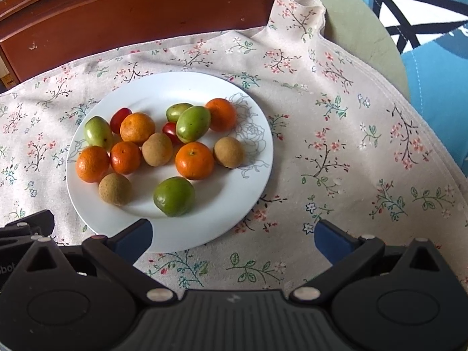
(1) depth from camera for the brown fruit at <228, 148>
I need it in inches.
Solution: 8.2 inches.
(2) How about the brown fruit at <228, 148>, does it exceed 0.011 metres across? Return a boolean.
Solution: True
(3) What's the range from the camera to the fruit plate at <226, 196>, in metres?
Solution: 0.205 metres.
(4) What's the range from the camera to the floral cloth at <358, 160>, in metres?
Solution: 0.238 metres.
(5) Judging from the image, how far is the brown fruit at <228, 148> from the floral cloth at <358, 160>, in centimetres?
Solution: 13.8 centimetres.
